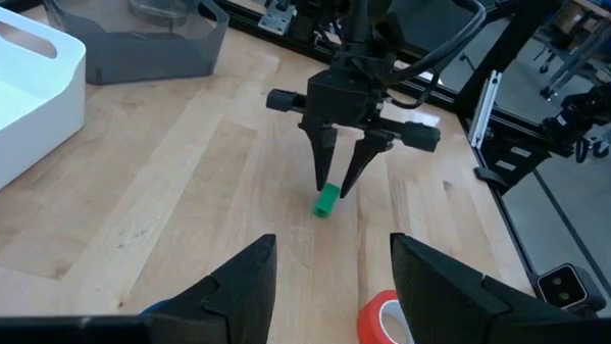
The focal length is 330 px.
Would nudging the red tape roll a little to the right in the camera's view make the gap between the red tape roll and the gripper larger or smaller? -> larger
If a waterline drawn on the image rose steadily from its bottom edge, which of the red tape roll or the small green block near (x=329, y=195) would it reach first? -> the red tape roll
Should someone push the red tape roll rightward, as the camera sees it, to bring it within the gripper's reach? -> no
